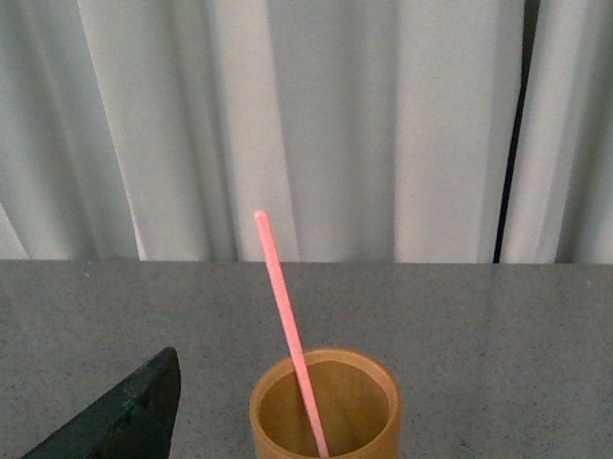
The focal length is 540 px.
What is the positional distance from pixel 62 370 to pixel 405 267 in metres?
0.376

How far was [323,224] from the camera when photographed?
0.638m

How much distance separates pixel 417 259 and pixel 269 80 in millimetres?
275

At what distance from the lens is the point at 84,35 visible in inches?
21.50

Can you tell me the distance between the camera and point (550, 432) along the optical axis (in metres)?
0.409

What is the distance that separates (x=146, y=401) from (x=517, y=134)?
23.23 inches

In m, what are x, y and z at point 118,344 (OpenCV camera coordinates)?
(-0.185, 0.114, 0.540)

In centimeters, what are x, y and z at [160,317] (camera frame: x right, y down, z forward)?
(-15.3, 9.3, 57.6)

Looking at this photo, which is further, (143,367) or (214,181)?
(214,181)

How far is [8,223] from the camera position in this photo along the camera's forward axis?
0.670 m

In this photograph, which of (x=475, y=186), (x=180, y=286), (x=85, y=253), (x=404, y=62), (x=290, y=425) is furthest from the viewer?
(x=85, y=253)

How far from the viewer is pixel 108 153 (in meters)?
0.630

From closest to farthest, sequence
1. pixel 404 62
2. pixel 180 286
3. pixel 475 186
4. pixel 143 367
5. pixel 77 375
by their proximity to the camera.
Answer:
pixel 143 367 → pixel 77 375 → pixel 404 62 → pixel 475 186 → pixel 180 286

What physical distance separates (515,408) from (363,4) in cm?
40.6

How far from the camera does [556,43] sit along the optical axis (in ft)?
1.676

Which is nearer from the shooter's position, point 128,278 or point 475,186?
point 475,186

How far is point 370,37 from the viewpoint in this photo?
555 mm

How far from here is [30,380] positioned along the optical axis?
50.3cm

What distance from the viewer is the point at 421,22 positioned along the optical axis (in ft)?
1.682

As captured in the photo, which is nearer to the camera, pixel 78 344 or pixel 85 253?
pixel 78 344

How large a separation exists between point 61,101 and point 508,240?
1.814 ft

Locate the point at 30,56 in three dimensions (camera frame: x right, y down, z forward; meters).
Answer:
(-0.297, -0.187, 0.605)

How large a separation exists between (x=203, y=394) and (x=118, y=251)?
33.4 cm
